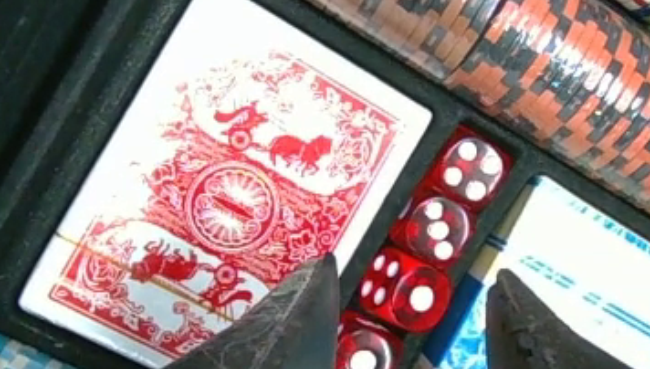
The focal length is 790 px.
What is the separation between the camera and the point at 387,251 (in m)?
0.204

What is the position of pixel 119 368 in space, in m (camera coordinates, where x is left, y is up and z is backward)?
(0.049, -0.045, -0.199)

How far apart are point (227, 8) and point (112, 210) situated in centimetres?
5.6

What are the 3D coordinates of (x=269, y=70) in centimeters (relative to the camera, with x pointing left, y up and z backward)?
(1.3, 2.8, -19.6)

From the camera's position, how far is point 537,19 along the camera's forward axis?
0.179m

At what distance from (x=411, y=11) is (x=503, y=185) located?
0.054m

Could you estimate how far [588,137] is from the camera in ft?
0.620

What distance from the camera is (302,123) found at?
0.198 metres

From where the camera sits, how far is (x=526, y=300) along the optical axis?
0.117 metres

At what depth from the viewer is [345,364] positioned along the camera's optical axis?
0.203 m

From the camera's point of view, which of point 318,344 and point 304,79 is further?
point 304,79

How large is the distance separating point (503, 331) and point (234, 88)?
10.7cm

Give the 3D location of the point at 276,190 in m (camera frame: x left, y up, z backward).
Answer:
(0.011, -0.002, -0.199)

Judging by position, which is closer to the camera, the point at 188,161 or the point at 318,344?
the point at 318,344

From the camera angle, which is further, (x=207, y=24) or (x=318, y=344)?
(x=207, y=24)

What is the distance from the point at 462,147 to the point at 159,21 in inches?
3.15

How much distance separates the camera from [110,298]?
0.647ft

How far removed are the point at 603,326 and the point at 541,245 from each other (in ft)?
0.097

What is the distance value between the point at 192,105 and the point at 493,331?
0.103m

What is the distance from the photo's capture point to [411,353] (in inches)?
8.09

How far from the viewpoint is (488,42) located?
180mm
